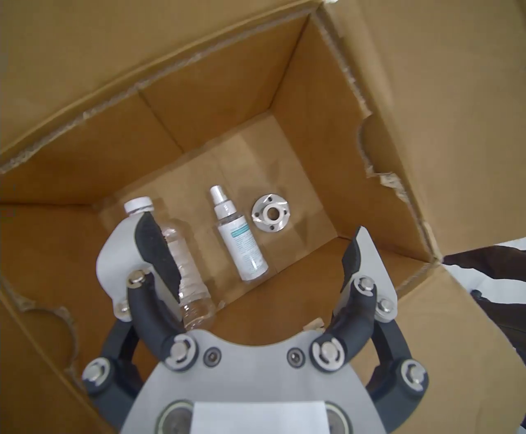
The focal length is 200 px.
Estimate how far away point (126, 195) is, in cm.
26.5
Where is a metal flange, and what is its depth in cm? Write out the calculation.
Pixel: (270, 212)
Opposite edges: (264, 231), (277, 194)
Span in the image = √((277 - 264)² + (231 - 194)²) = 39 px
Actual span ≈ 5.6 cm
Distance = focal length × actual span / span in the image = 200 × 5.6 / 39 = 28.7 cm
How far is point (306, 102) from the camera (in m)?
0.204
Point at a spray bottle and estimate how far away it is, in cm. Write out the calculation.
Pixel: (239, 241)
Opposite edges: (214, 186), (257, 278)
Span in the image = √((257 - 214)² + (278 - 186)²) = 102 px
Actual span ≈ 13.4 cm
Distance = focal length × actual span / span in the image = 200 × 13.4 / 102 = 26.3 cm
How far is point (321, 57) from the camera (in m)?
0.153
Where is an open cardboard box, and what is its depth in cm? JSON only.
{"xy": [205, 103], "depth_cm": 18.5}
